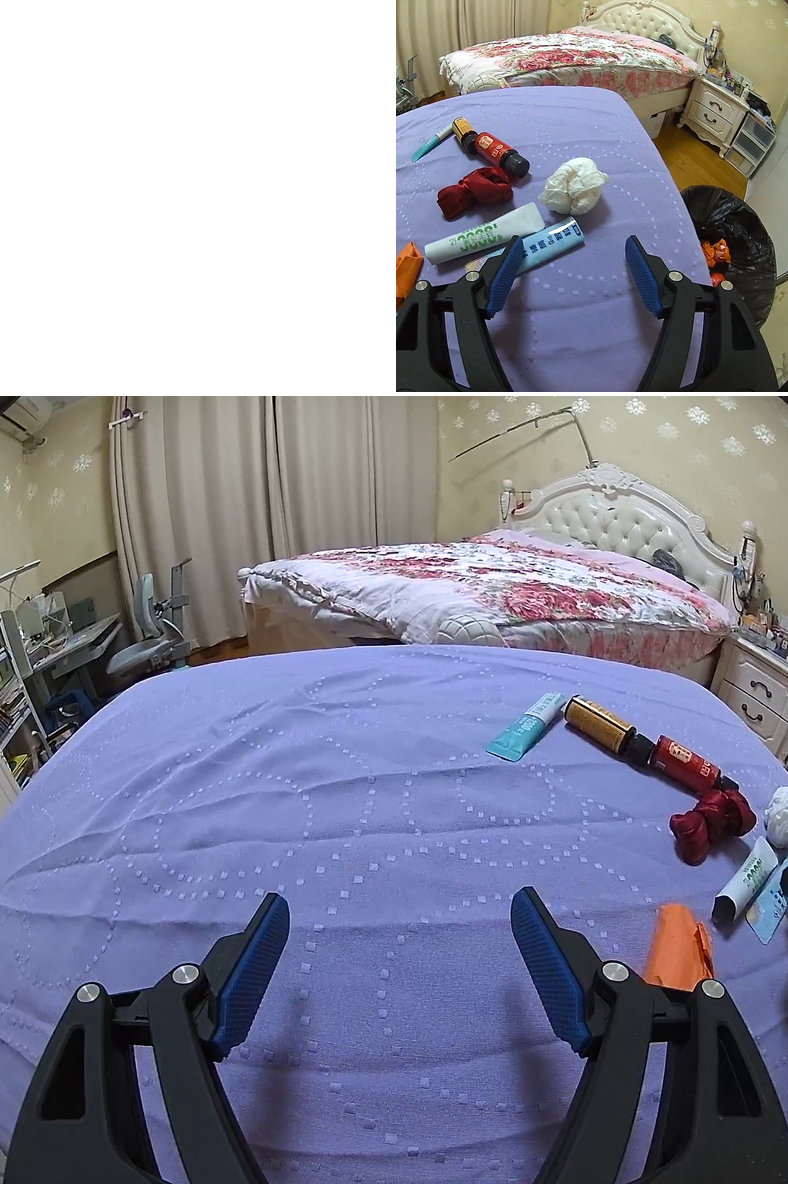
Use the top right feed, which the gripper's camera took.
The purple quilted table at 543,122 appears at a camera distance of 231 millimetres.
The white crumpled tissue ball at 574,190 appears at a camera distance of 124 millimetres.
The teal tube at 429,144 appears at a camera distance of 193 millimetres.
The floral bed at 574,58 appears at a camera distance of 562 millimetres.
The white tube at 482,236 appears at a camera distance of 118 millimetres.
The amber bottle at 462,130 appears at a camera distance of 185 millimetres.
